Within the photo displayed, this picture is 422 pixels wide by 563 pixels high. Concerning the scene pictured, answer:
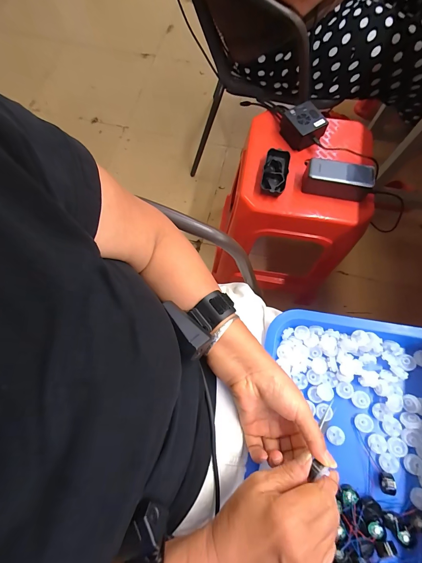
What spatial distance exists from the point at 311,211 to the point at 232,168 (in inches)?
29.93

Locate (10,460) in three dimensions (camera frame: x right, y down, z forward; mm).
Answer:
(-130, 116, 167)

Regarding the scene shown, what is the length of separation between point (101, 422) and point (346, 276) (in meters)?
1.039

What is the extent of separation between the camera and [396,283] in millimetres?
1036

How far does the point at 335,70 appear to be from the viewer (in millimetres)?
715

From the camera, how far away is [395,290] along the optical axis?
1027mm

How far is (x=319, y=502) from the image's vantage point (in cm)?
23.2

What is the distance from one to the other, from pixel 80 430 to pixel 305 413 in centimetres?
21.1

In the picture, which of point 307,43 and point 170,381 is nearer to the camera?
point 170,381

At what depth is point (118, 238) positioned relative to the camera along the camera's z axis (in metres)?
0.270

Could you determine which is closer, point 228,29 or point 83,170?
point 83,170

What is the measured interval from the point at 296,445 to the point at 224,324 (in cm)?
15.9

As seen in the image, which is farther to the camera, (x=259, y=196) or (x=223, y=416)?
(x=259, y=196)

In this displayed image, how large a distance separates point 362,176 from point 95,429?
0.600 metres

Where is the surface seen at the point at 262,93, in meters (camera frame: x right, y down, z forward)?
(0.170, -0.625, 0.864)

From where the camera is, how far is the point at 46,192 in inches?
7.16

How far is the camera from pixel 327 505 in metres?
0.233

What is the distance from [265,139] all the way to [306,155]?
11.3 cm

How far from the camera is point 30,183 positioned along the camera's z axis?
0.570ft

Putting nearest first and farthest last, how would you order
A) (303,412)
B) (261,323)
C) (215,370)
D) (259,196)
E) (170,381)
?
(170,381), (303,412), (215,370), (261,323), (259,196)

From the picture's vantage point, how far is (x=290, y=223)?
588 mm

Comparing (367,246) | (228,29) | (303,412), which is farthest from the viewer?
(367,246)

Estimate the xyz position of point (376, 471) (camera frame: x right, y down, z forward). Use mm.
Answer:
(204, 234, 320)
